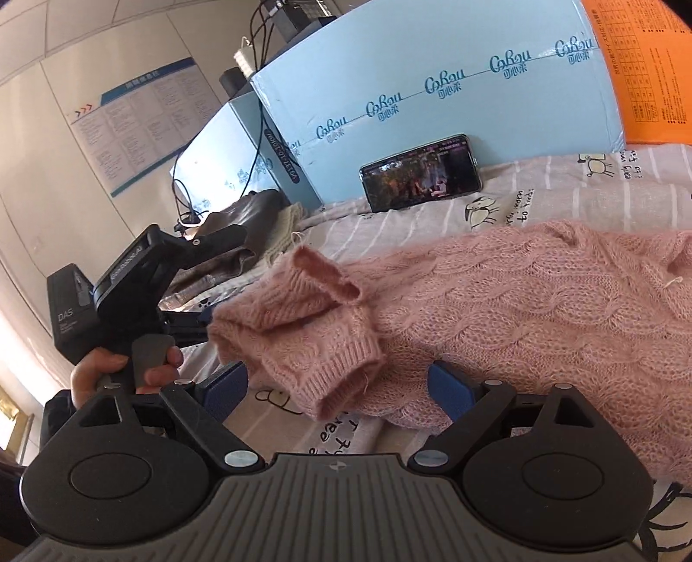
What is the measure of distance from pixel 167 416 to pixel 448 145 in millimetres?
406

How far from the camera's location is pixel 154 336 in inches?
9.52

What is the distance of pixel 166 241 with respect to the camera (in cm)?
19.1

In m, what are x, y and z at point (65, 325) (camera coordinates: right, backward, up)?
(-0.209, -0.186, -0.029)

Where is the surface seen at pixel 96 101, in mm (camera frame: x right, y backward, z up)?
(-1748, -1588, 1371)

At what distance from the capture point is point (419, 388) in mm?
149

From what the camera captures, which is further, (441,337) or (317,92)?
(317,92)

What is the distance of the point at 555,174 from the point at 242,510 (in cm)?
39.3

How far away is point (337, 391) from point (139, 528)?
11.4 cm

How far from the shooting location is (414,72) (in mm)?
326

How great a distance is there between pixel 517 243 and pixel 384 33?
1.081 feet

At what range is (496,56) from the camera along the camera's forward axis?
266 millimetres

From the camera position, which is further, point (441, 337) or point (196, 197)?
point (196, 197)

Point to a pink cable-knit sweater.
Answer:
(540, 311)

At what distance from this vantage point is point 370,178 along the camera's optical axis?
0.441 metres

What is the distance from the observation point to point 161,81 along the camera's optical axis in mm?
1927

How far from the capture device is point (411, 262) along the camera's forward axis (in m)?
0.196

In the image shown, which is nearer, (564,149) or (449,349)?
(449,349)

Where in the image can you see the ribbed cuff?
[333, 367]
